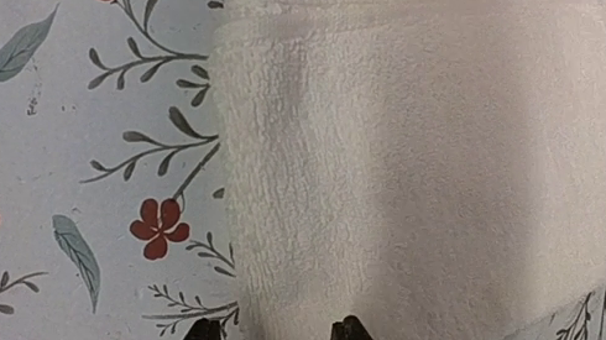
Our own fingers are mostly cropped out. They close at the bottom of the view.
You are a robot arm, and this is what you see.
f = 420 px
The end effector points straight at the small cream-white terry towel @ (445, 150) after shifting 5.6 cm to the right and 2.3 cm up.
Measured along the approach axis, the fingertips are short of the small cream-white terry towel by 5.0 cm.
